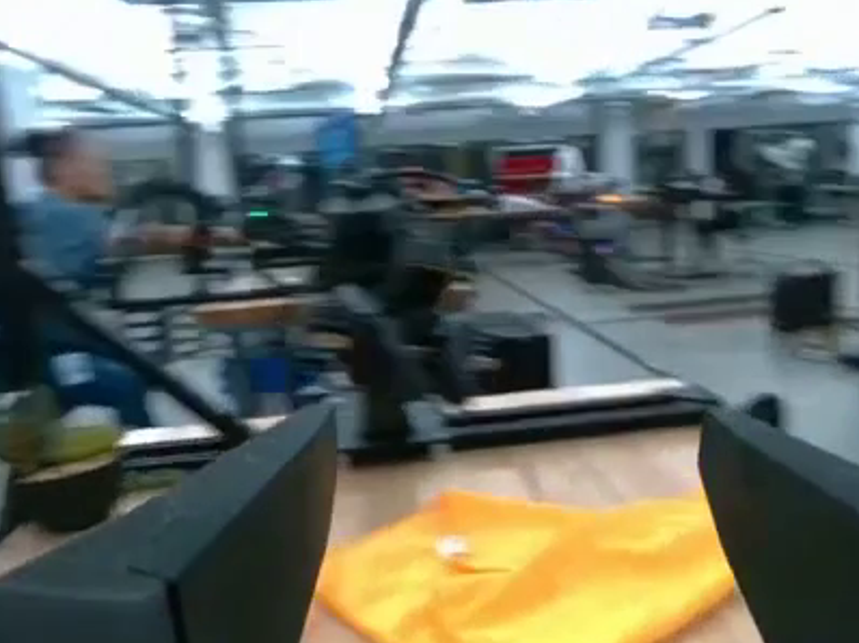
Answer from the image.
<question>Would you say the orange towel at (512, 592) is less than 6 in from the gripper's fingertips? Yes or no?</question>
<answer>No.</answer>
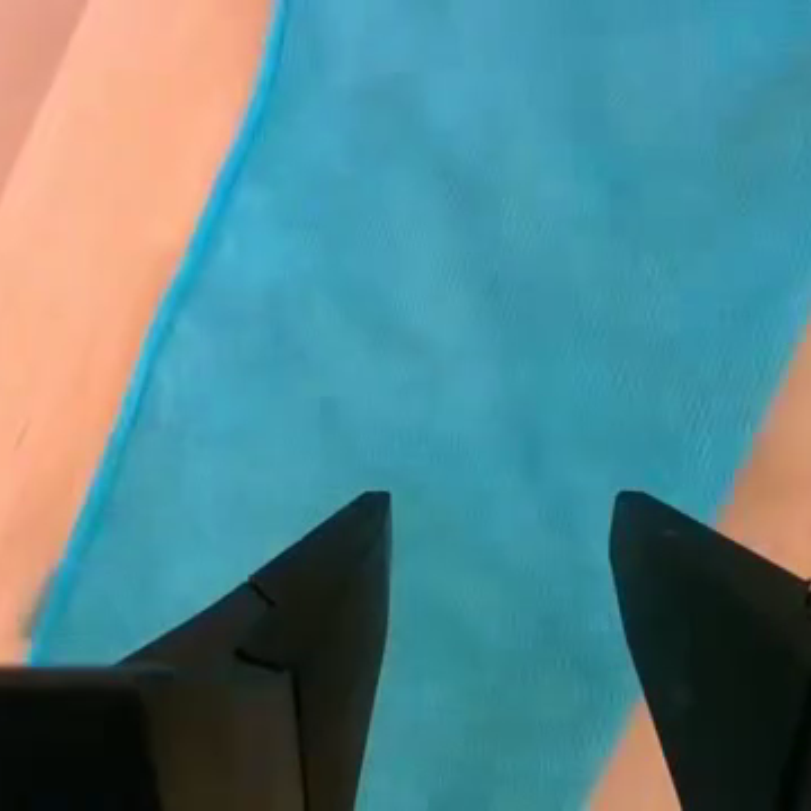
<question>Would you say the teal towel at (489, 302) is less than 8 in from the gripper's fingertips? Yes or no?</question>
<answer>Yes.</answer>
